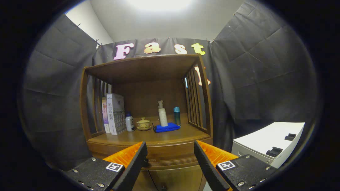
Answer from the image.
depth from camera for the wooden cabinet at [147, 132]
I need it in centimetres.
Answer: approx. 50.0 cm
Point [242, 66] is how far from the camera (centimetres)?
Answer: approx. 83.2 cm
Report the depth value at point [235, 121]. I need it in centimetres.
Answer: approx. 92.4 cm
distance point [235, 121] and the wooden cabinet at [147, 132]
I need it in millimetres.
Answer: approx. 948 mm
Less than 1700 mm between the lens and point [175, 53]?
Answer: yes
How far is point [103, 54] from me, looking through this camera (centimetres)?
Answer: approx. 109.9 cm
